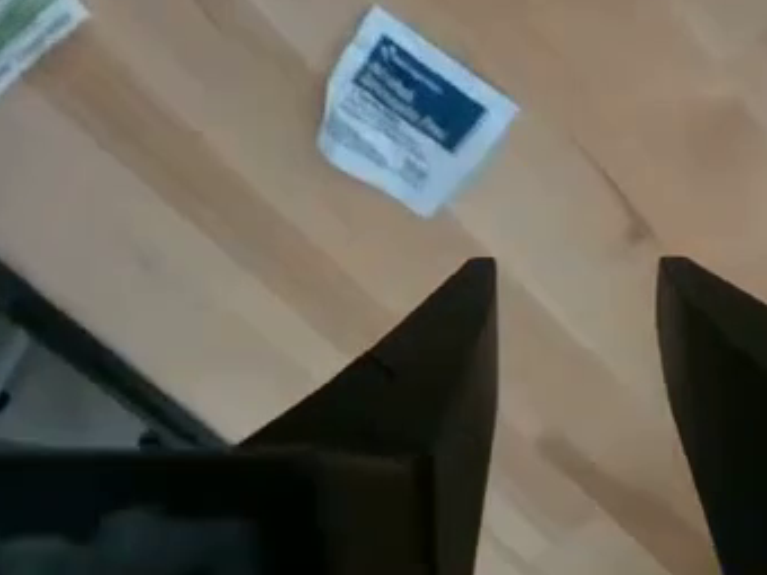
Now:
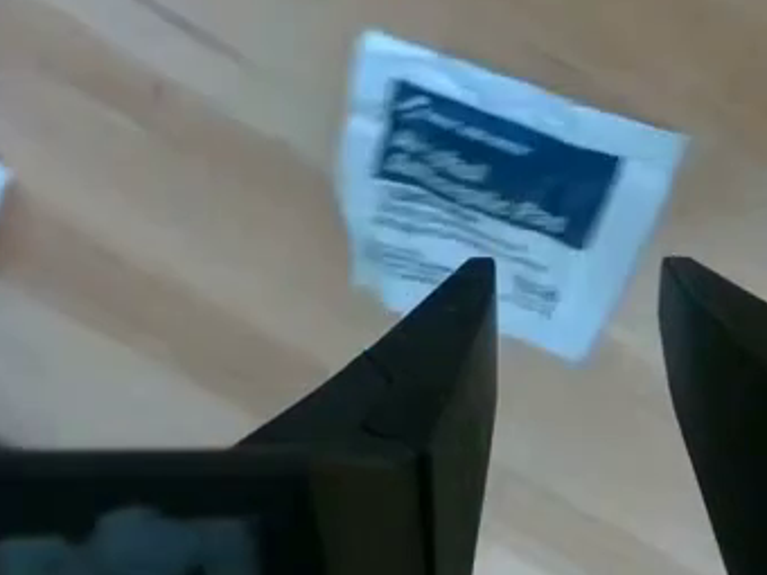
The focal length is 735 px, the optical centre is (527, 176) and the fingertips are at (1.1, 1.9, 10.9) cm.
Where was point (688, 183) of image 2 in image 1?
[514, 131]
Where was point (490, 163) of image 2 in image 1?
[417, 91]
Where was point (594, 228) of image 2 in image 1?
[460, 143]
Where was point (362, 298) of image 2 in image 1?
[310, 154]
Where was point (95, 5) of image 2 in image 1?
out of view
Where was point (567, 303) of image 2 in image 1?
[430, 183]
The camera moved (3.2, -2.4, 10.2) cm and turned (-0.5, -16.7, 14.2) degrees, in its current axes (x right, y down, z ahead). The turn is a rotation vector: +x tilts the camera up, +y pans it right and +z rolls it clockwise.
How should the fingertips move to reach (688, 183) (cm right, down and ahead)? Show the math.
Same point in image 1: (514, 131)
Lens distortion: small
Without the rotation = (514, 131) rotated by (0.5, 16.7, -14.2) degrees = (719, 100)
Disparity in y = 100 - 183 = -83 px
Pixels from centre = 100 - 176 = -76 px
Depth = (focal length · move down - pixels from centre · move ahead) / disparity = (735 · (-2.4) - (-76) · 10.2) / (-83) = (-1764 - (-775.2)) / (-83) = -988.8 / (-83) = 11.9 cm
Right of the camera = (x - centre x) · depth / focal length = (688 - 527) · 11.9 / 735 = 2.6 cm
Down from the camera = (y - centre y) · depth / focal length = (183 - 176) · 11.9 / 735 = 0.1 cm
Offset = (right, down, depth) - fingertips = (2.6, 0.1, 11.9) - (1.1, 1.9, 10.9) = (1.5, -1.8, 1.0) cm
Between the fingers? no
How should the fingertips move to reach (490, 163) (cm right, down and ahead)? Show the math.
Same point in image 1: (417, 91)
Lens distortion: small
Without the rotation = (417, 91) rotated by (0.5, 16.7, -14.2) degrees = (612, 88)
Disparity in x = 612 - 490 = 122 px
Pixels from centre = 612 - 527 = 85 px
Depth = (focal length · move right - pixels from centre · move ahead) / disparity = (735 · 3.2 - 85 · 10.2) / 122 = (2352 - 867) / 122 = 1485 / 122 = 12.2 cm
Right of the camera = (x - centre x) · depth / focal length = (490 - 527) · 12.2 / 735 = -0.6 cm
Down from the camera = (y - centre y) · depth / focal length = (163 - 176) · 12.2 / 735 = -0.2 cm
Offset = (right, down, depth) - fingertips = (-0.6, -0.2, 12.2) - (1.1, 1.9, 10.9) = (-1.7, -2.1, 1.3) cm
Between the fingers? no
